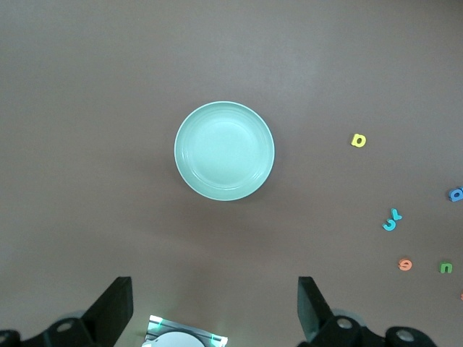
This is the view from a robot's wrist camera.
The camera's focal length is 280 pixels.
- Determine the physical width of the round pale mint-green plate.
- 196 mm.
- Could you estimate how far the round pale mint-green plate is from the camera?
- 568 mm.
